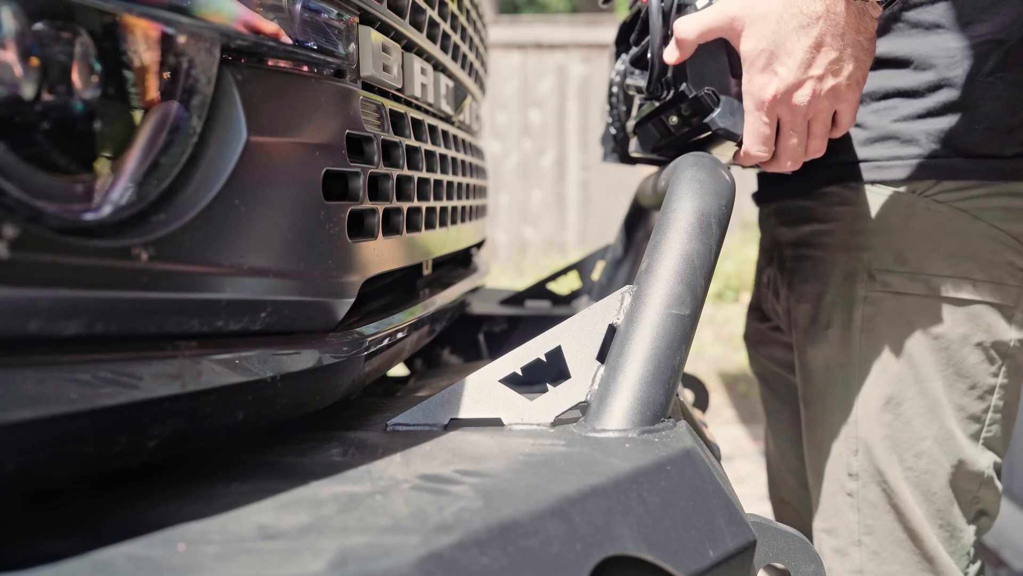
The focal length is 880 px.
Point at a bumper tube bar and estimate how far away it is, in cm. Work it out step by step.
Pixel: (665, 298)
Edges: (620, 430), (714, 159)
Span in the image = √((714 - 620)² + (430 - 159)²) = 287 px
Real span ≈ 18.9 cm
Distance = focal length · real span / span in the image = 880 · 18.9 / 287 = 58.0 cm
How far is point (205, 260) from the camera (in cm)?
49.0
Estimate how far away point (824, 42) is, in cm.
68.2
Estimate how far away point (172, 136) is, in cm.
48.8
